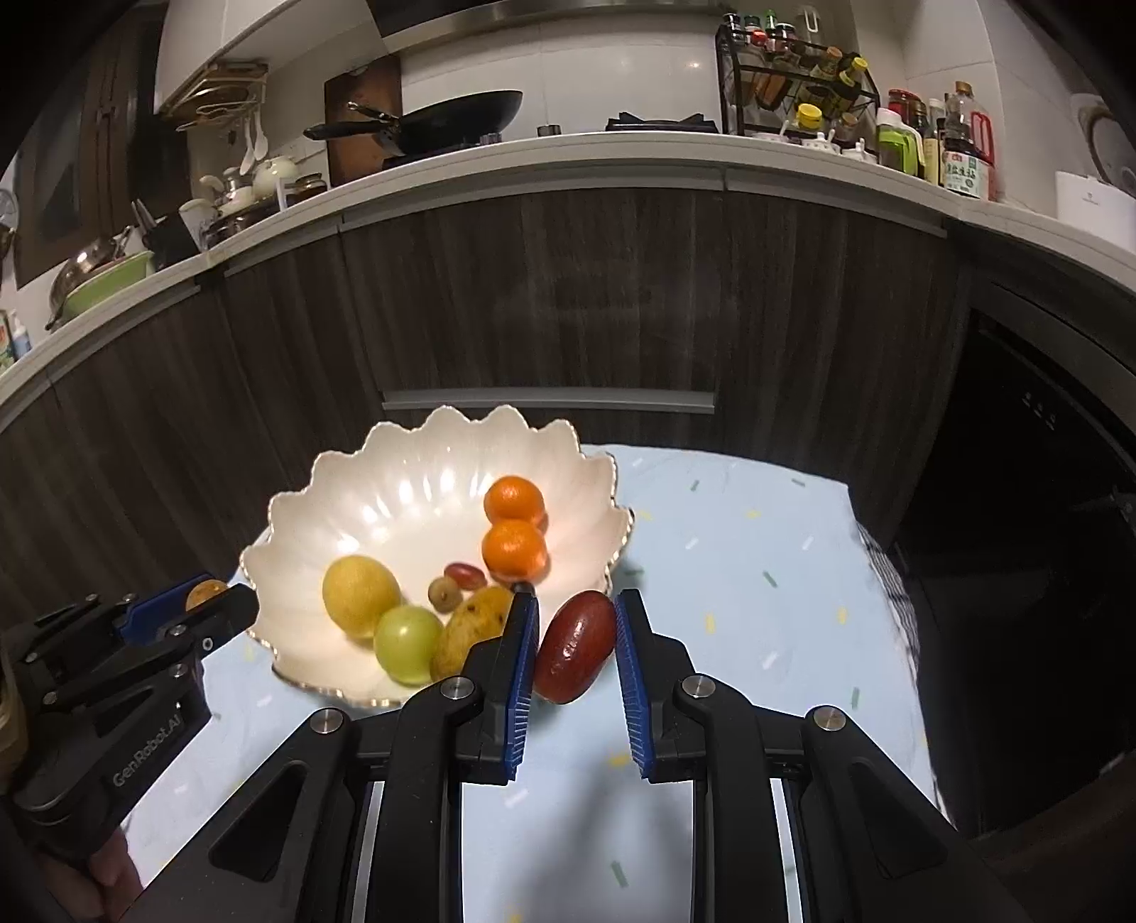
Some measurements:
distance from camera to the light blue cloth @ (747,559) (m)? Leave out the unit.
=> 0.312
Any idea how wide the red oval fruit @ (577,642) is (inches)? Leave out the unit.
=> 0.7
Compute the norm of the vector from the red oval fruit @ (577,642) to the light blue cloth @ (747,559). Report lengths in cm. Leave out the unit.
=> 24.3
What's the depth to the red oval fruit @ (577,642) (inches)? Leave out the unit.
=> 4.2
